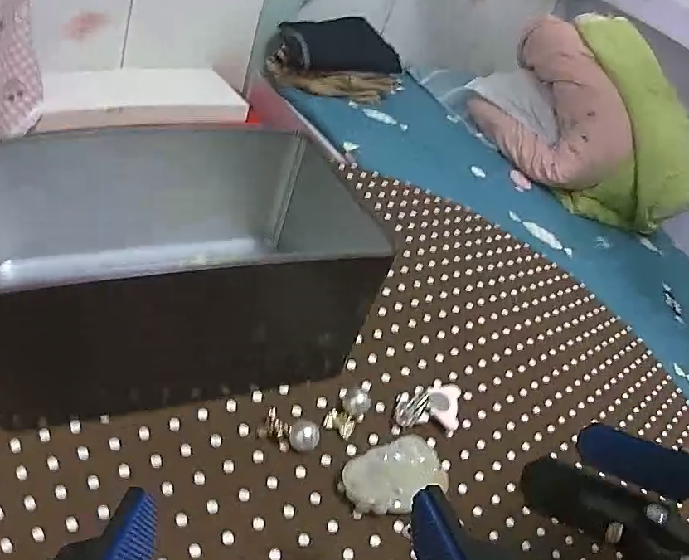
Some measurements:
direct distance the surface at [43, 245]–the surface at [81, 350] (centimeters) = 10
the surface at [41, 254] or the surface at [302, 545] in front = surface at [302, 545]
depth reading for the surface at [12, 83] (centimeters) = 89
depth of the surface at [43, 245] (centimeters) = 21
distance camera to the surface at [383, 389] (centimeters) = 22
viewer distance to the surface at [81, 350] (centimeters) = 14
